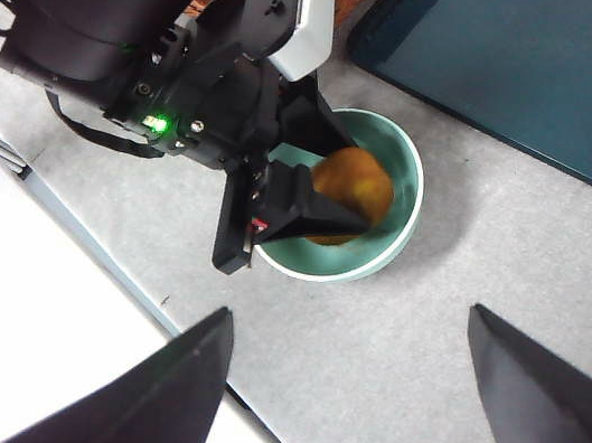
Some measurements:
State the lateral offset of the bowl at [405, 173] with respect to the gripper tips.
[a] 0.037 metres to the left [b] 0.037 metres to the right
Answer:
b
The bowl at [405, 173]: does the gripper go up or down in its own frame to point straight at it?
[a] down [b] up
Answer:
a
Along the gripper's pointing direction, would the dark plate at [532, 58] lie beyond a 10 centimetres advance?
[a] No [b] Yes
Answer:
b
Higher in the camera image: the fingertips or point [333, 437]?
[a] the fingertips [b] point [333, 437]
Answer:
a
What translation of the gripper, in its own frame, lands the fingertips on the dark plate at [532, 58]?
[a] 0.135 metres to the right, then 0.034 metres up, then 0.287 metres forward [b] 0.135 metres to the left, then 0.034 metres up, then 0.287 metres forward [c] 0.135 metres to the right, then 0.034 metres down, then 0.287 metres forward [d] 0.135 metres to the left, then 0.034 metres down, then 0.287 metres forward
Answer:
a
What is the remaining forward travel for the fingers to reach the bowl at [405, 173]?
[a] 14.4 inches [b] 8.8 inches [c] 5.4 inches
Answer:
b
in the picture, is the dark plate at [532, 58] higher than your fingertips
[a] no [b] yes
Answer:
b
